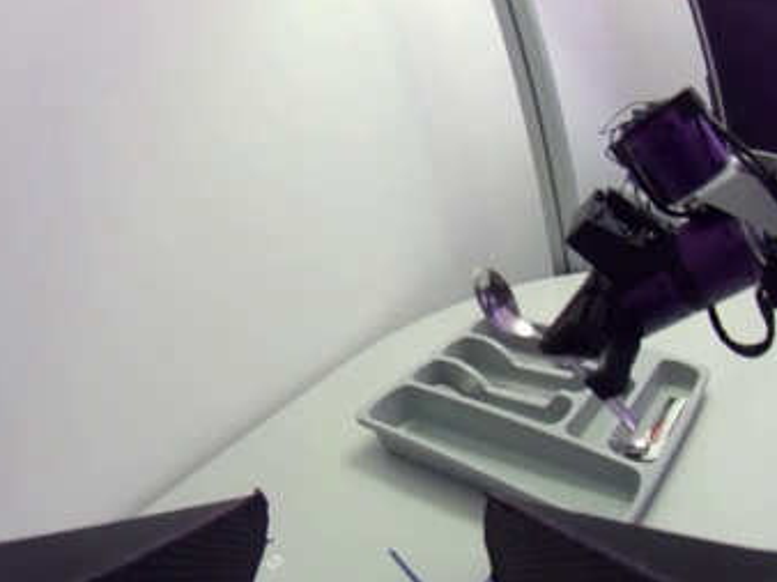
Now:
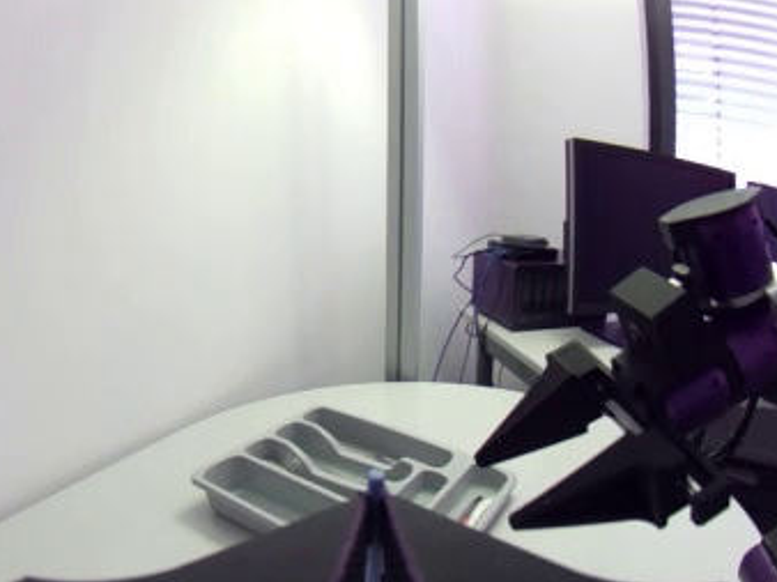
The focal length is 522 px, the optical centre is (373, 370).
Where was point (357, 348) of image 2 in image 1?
[520, 244]
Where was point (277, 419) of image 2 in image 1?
[444, 337]
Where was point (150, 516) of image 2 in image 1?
[319, 463]
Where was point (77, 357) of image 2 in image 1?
[218, 313]
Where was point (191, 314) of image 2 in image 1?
[334, 242]
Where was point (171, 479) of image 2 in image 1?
[339, 420]
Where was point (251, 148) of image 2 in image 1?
[355, 60]
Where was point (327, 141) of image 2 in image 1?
[435, 37]
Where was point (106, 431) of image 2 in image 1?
[266, 380]
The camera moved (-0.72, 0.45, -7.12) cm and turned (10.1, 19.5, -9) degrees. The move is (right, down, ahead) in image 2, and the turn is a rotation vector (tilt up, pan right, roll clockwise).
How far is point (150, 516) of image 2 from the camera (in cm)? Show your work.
Same point in image 1: (319, 463)
Lens distortion: too large to triangulate
Estimated depth ≈ 66.1 cm
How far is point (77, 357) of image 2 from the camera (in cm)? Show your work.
Same point in image 1: (218, 313)
Lens distortion: too large to triangulate
Estimated depth ≈ 72.4 cm
